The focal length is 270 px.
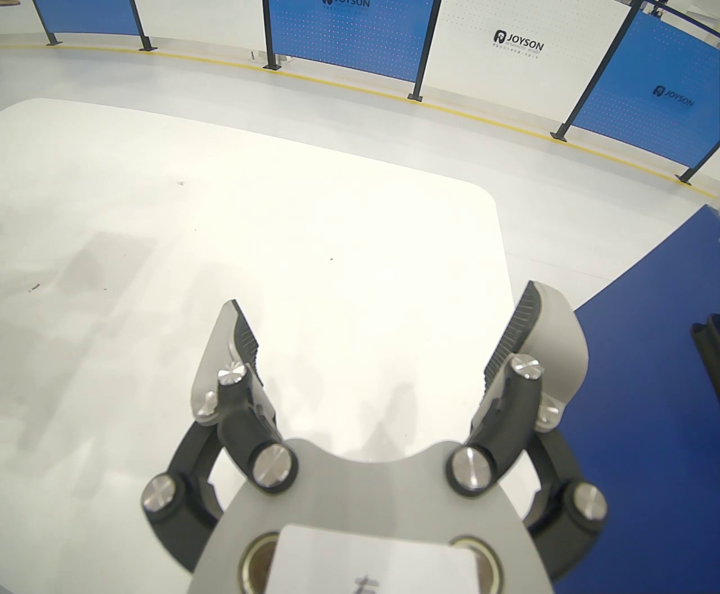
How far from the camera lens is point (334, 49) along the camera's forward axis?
2497 mm

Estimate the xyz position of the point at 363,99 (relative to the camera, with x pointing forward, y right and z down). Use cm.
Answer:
(252.2, -7.7, -174.9)

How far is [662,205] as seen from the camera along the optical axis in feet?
7.17

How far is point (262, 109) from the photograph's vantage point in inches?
84.72

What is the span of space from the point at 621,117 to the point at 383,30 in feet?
7.47

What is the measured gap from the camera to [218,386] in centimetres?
7.9

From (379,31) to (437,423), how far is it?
3152 mm

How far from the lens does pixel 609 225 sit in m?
1.87

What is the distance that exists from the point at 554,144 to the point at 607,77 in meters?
0.62

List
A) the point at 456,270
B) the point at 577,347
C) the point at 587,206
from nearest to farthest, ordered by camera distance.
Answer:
the point at 577,347
the point at 456,270
the point at 587,206

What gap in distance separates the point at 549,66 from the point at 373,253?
3007 millimetres

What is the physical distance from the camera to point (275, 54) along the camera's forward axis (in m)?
2.63

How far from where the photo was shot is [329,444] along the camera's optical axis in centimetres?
21.1

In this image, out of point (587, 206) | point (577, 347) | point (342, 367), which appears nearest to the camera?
point (577, 347)

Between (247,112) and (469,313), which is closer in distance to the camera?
(469,313)

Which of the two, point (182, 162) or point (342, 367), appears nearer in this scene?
point (342, 367)

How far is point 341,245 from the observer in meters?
0.35

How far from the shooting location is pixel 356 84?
269.7 centimetres

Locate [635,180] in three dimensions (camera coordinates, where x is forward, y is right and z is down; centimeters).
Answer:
(237.6, 242.2, -93.6)

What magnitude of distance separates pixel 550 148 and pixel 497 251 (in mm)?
2859

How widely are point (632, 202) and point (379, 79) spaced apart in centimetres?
250.7

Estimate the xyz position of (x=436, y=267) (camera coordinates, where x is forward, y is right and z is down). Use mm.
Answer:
(350, 86, -20)

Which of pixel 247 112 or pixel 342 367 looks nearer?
pixel 342 367
